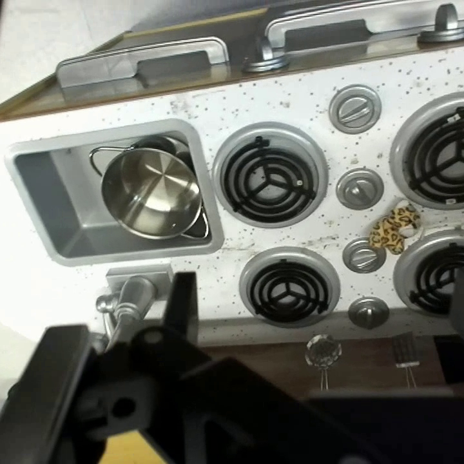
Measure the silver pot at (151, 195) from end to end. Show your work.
Physical span ≈ 12.8 cm
Endpoints: (102, 193), (200, 192)
Apparent span = √((200 - 102)² + (193 - 192)²) = 98 px
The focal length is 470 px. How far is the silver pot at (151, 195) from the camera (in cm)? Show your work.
Depth = focal length · physical span / apparent span = 470 · 12.8 / 98 = 61.4 cm
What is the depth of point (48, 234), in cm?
63.5
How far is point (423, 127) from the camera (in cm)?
48.8
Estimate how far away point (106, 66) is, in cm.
63.0
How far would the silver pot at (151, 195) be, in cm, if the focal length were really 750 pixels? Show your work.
Depth = focal length · physical span / apparent span = 750 · 12.8 / 98 = 98.0 cm
